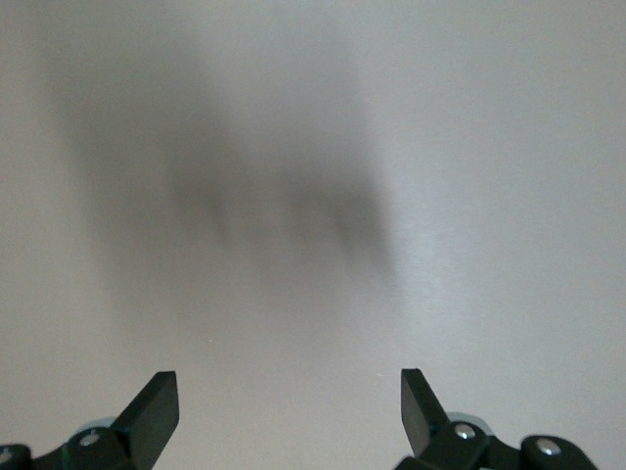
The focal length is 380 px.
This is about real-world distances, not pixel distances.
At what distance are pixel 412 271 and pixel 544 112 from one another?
0.509 feet

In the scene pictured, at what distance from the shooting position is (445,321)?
0.987 feet

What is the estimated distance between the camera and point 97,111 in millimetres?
325

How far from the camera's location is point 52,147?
1.092 ft

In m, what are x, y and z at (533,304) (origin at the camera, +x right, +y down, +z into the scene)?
(0.169, 0.052, 0.291)

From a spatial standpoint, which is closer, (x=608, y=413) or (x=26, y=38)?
(x=608, y=413)

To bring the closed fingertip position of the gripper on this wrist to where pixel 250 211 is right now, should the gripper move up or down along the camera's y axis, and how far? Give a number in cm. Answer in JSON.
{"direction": "up", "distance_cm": 8.1}

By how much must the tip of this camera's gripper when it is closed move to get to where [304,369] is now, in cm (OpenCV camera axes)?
(0.2, 5.2, 15.4)

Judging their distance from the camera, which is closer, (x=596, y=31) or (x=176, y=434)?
(x=596, y=31)

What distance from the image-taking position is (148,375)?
33.6cm

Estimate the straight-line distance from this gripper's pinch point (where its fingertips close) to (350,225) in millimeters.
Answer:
162

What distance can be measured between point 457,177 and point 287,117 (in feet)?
0.469

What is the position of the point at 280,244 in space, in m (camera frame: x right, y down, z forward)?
(-0.029, 0.006, 0.314)

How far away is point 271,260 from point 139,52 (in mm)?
209

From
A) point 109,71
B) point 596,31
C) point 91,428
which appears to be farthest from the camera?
point 109,71

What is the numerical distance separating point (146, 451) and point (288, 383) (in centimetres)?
21.0

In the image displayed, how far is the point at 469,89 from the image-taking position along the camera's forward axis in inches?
11.31

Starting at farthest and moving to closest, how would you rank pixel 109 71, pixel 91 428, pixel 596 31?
pixel 109 71 → pixel 596 31 → pixel 91 428

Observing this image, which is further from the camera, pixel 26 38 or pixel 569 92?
pixel 26 38

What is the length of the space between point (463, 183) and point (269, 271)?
17.0cm

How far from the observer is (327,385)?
0.316 metres

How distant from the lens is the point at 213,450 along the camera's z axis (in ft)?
1.093

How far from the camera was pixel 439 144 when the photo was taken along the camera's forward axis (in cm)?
29.3

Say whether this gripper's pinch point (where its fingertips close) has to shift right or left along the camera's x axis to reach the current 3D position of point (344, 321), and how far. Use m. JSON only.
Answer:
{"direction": "right", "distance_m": 0.035}

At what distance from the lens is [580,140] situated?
0.918 ft

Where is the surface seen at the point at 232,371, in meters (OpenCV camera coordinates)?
(-0.072, 0.117, 0.326)

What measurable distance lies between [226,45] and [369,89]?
0.123m
